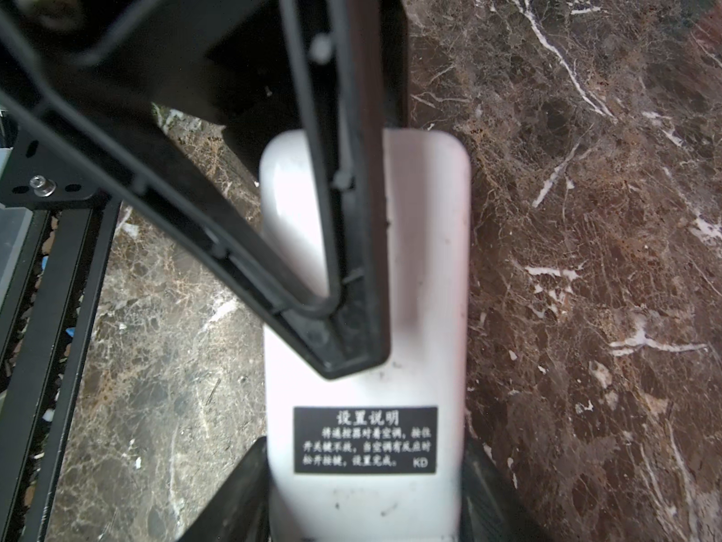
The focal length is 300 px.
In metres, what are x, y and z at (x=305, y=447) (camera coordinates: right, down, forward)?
(-0.014, 0.042, 0.076)

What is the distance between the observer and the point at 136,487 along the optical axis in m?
0.164

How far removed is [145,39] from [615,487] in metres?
0.270

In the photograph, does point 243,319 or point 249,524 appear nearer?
point 249,524

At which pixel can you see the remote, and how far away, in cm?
[425,281], 7.4 cm

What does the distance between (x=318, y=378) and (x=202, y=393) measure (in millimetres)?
147

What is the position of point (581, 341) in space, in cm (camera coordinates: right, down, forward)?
(15.2, 4.5, 20.7)

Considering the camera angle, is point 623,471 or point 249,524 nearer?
point 249,524

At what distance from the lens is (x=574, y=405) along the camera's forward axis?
0.625 ft

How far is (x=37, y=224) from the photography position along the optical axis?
221mm

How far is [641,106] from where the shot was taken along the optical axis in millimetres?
297

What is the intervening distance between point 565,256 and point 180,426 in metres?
0.285

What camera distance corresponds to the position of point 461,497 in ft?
0.259

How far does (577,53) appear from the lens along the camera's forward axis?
32.2 centimetres

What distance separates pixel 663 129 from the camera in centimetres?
28.7

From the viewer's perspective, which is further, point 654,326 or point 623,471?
point 654,326

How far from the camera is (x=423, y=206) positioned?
0.074m

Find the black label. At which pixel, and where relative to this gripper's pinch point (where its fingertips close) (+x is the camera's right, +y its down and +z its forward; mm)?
(364,439), offset (2, -14, -18)
